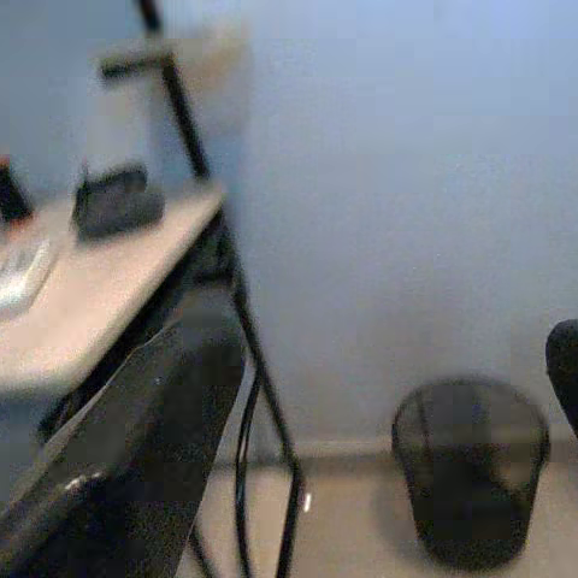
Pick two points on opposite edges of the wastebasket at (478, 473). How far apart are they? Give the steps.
Actual size ≈ 22.9 cm
Opposite edges: (403, 473), (541, 473)
Size in pixels = 541 - 403 = 138 px
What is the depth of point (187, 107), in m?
0.600
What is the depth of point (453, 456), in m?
0.963
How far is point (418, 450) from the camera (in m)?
0.946
